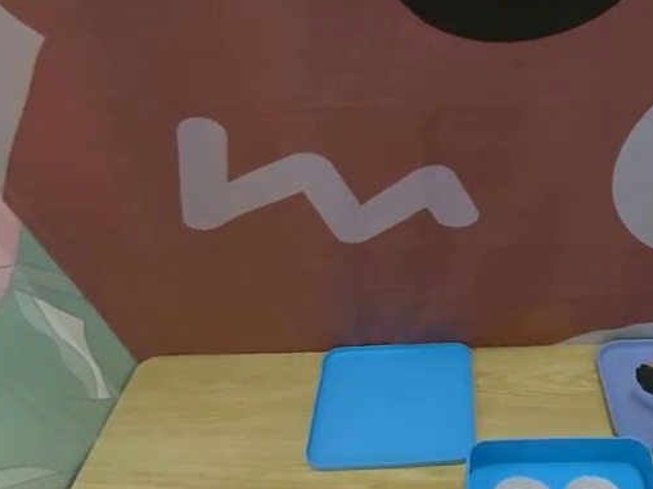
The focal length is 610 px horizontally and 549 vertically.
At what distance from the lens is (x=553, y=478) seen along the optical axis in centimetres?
55.4

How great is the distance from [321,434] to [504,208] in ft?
1.13

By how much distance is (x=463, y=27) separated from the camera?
0.45 meters

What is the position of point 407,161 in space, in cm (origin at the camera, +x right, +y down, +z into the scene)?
(7.2, -8.2, 55.2)

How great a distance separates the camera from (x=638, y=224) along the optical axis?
55.4cm

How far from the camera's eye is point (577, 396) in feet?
2.14

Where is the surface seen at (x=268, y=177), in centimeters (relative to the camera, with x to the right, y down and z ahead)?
(-5.1, -6.8, 61.0)

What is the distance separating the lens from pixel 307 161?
1.907ft

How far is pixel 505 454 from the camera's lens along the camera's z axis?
0.57 meters

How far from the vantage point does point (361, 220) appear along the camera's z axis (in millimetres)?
614

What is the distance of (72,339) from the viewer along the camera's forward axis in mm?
738

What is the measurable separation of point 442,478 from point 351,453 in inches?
4.15

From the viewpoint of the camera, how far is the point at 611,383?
645 millimetres

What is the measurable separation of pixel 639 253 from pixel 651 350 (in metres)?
0.17

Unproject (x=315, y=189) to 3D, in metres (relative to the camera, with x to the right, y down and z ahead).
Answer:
(-0.008, -0.057, 0.599)

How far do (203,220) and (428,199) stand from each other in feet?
0.75
